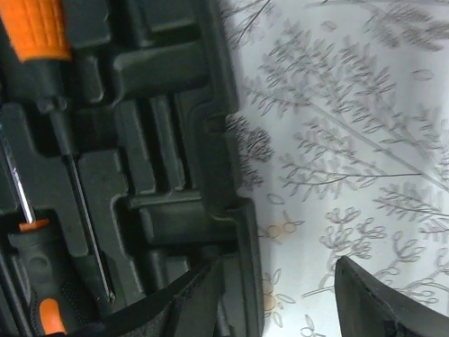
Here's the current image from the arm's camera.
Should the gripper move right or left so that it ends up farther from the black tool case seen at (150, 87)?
right

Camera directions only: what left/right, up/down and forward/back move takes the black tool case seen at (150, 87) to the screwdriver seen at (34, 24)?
left by 46 mm, then up by 24 mm, then back by 8 mm

